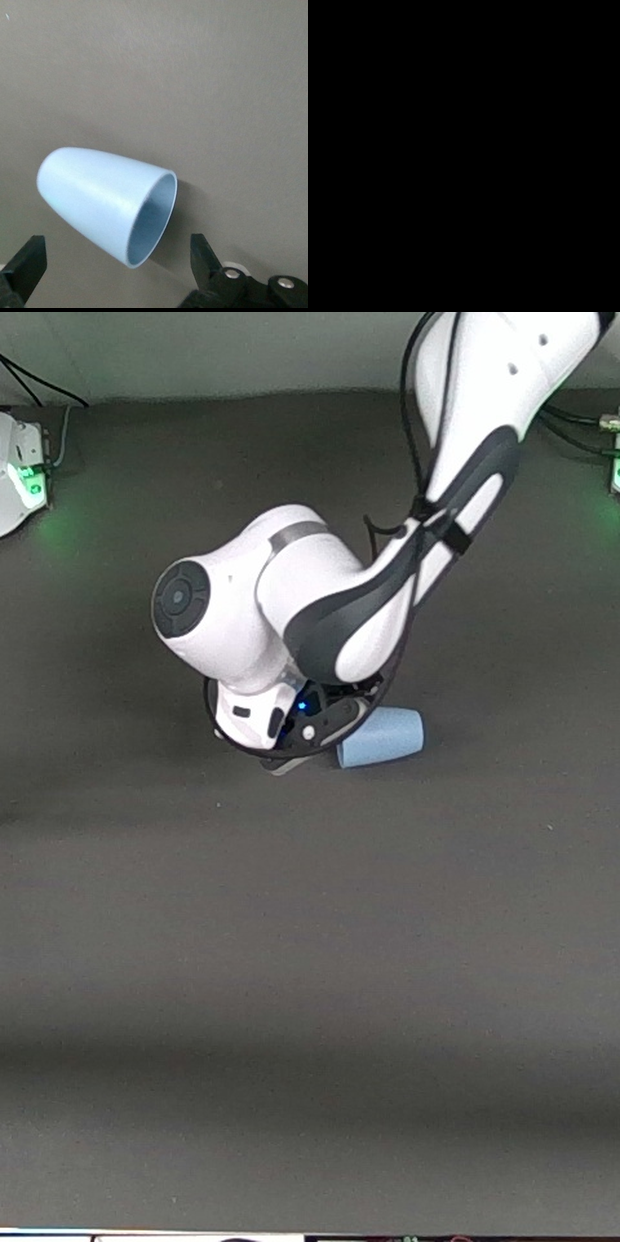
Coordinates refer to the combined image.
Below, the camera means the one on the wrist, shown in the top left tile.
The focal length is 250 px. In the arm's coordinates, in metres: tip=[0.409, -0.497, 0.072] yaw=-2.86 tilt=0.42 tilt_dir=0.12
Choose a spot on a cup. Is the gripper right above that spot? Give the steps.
Cup: at (97, 195)
Spot straight below the gripper: (119, 250)
Offset right in the picture ≈ -0.016 m
Offset up in the picture ≈ 0.036 m
Picture right, in the arm's axes = (cos(yaw), sin(yaw)) = (cos(-2.86), sin(-2.86)) = (-0.961, -0.278)
Picture up, in the arm's axes = (-sin(yaw), cos(yaw)) = (0.278, -0.961)
Move = offset right · picture right + offset up · picture up = -0.016 · (-0.961, -0.278) + 0.036 · (0.278, -0.961) = (0.025, -0.030) m
New position = tip + move = (0.409, -0.497) + (0.025, -0.030) = (0.434, -0.527) m
Length of the move = √(0.025² + (-0.030)²) = 0.039 m
Lined up (within 0.02 m)? 0.039 ≥ 0.02, so no
